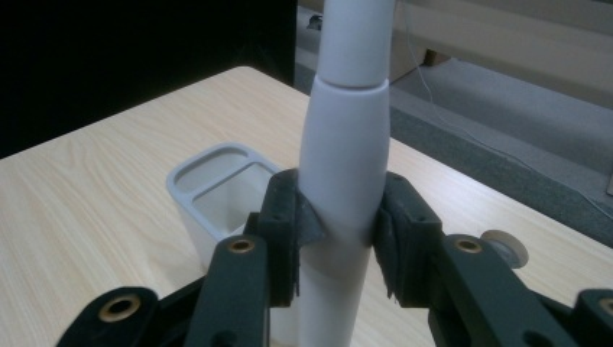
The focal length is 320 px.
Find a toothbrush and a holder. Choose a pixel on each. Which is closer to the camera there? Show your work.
Toothbrush: pixel (346, 145), depth ≈ 7.8 cm
Holder: pixel (217, 180), depth ≈ 25.1 cm
Compare the depths: 7.8 < 25.1
Closer to the camera: toothbrush
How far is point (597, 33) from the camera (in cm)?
111.2
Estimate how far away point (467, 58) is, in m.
1.44
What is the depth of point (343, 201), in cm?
8.5
